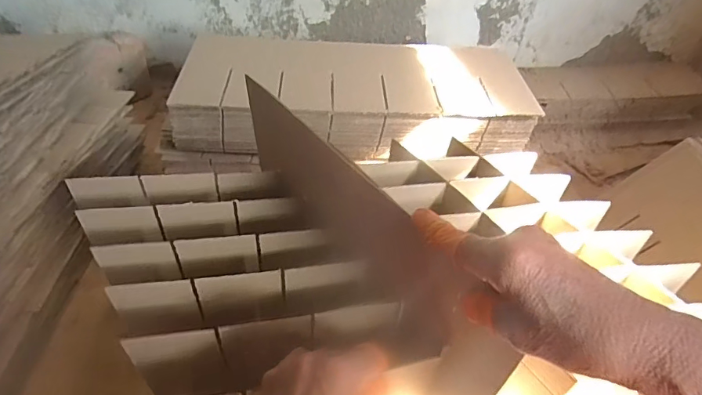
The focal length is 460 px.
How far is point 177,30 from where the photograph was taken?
90.9 centimetres

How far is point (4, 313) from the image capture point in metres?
0.50

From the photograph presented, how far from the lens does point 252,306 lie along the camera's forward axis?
434mm

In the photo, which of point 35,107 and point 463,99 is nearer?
point 35,107

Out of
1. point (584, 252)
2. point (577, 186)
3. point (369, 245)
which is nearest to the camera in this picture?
point (369, 245)

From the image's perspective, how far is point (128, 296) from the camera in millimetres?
403

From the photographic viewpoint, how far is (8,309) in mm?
500

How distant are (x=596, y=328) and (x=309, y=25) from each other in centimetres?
83.0

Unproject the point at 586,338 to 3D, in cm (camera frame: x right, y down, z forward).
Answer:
(11.4, 6.8, 22.1)

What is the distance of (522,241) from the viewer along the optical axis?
0.794 feet

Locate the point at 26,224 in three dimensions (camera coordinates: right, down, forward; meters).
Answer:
(-0.375, 0.031, 0.527)

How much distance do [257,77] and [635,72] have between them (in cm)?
79.8

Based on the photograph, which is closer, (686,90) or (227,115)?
(227,115)

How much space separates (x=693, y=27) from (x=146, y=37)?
111.9cm

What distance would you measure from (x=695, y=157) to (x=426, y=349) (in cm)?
51.8

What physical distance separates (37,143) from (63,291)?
0.608 feet

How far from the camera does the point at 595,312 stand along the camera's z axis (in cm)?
22.3

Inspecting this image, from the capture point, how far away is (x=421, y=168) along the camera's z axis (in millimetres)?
522

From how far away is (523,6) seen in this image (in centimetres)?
89.5

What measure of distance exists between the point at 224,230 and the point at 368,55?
40.5 cm

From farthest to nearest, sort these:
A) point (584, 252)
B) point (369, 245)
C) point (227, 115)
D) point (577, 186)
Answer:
point (577, 186) > point (227, 115) > point (584, 252) > point (369, 245)

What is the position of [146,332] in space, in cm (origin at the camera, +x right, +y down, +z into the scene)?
(-18.4, 12.2, 41.1)

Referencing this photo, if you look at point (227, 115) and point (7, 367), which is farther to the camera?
point (227, 115)
